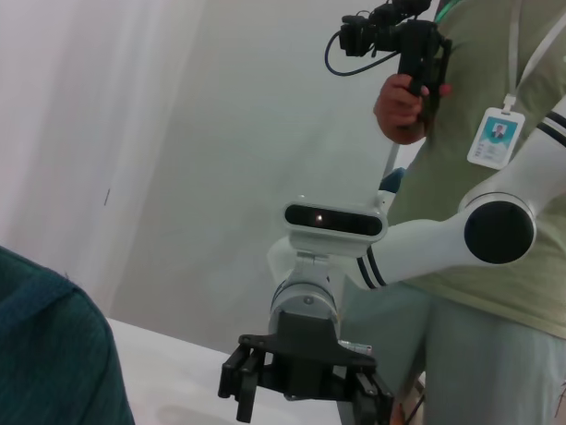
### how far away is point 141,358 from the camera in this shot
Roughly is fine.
That's 752 millimeters.

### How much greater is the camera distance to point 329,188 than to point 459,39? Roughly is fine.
Just about 736 millimeters.

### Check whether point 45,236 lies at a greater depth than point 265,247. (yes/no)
No.

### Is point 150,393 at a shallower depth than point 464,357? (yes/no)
Yes.

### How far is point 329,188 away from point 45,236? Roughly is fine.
Best guess: 876 millimeters.

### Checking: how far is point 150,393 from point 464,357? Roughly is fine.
My estimate is 469 millimeters.

